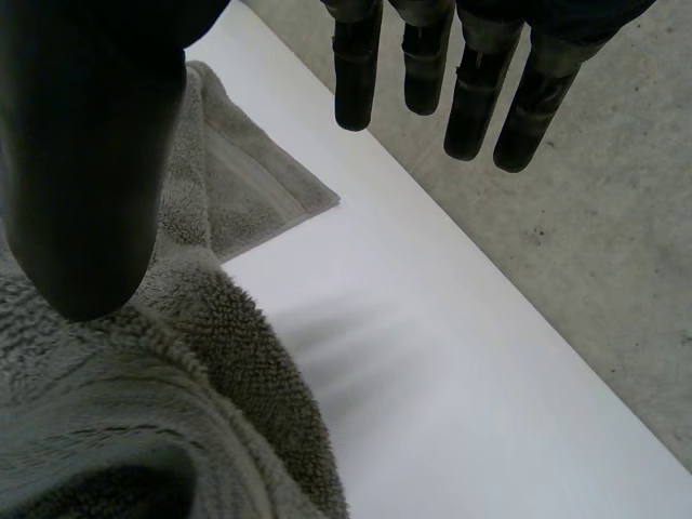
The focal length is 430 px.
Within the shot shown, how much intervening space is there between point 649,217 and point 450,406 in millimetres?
360

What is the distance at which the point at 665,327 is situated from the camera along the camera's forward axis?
49.9cm

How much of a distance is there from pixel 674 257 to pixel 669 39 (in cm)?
24.4

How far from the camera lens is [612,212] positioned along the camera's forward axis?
52.1 cm

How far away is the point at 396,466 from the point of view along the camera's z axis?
0.891 ft

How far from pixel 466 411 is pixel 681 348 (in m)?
0.333

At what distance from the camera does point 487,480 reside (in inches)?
11.58

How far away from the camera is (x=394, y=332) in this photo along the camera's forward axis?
0.372 m

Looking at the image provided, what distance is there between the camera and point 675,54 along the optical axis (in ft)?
1.536

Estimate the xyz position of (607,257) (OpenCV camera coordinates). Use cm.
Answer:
(33.2, 0.2, 53.0)

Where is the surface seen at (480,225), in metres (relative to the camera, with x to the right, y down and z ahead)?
(0.204, -0.045, 0.629)

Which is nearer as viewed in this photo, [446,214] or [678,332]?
[678,332]

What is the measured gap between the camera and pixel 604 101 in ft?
1.685

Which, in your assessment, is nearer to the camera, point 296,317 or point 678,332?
point 296,317

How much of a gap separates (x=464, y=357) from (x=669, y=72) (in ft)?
1.308

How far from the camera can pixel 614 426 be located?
47.0cm

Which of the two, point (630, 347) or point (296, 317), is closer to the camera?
point (296, 317)
